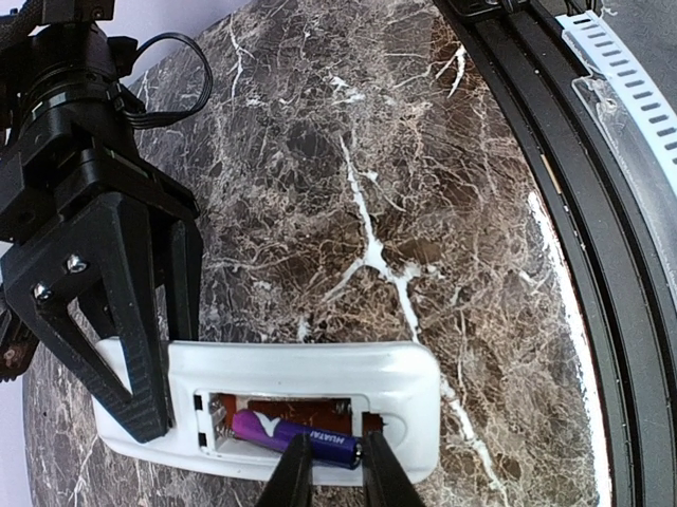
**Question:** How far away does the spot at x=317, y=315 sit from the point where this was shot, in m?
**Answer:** 0.233

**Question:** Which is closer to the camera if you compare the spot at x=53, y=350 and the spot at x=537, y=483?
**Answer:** spot at x=53, y=350

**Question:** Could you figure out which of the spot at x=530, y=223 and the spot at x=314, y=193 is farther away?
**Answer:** spot at x=314, y=193

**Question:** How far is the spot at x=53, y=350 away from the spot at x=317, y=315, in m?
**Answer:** 0.161

